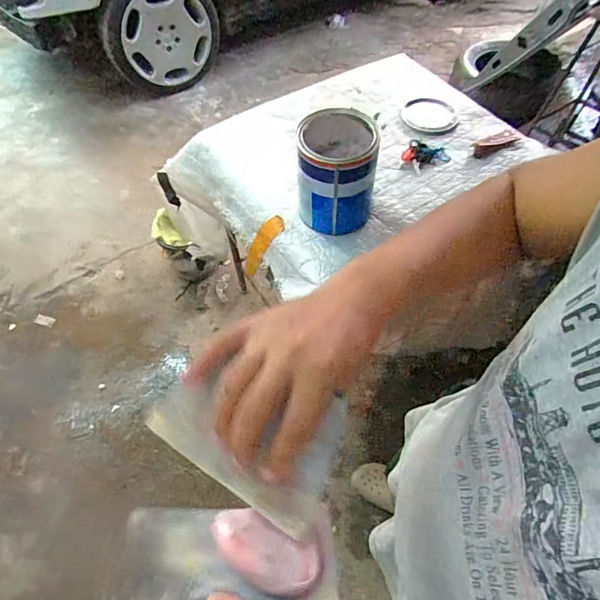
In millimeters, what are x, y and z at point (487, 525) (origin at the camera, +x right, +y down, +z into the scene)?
(136, 164, 326)

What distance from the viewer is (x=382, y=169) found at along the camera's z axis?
3.682ft

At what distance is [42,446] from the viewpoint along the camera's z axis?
151.6cm

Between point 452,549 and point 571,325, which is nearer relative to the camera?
point 571,325

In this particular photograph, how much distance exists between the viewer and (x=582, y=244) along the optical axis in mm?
338

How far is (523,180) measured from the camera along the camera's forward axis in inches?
16.80

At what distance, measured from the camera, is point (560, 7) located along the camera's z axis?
176.5 centimetres

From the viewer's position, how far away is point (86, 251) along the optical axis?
1933 mm

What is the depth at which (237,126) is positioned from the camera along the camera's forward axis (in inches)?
48.33

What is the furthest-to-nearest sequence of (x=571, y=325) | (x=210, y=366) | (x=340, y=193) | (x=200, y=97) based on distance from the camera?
(x=200, y=97)
(x=340, y=193)
(x=210, y=366)
(x=571, y=325)

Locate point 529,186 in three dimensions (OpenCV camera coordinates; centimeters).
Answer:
(21.6, -10.7, 42.4)

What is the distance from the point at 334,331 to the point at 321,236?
70.8 centimetres

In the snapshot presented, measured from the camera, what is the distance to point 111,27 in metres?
2.408

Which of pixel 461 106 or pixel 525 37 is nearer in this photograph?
pixel 461 106

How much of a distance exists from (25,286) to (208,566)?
6.571 feet

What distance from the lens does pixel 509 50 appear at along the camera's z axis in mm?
2059

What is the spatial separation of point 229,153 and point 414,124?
52.2 centimetres

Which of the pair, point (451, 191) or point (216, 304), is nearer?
point (451, 191)

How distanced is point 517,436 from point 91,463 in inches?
58.35

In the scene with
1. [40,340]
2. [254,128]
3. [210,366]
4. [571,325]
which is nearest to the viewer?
[571,325]

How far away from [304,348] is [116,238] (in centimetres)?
210.2

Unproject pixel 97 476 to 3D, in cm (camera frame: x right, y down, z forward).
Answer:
(-66.1, 57.6, 146.2)

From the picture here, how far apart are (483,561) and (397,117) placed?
118.4 cm
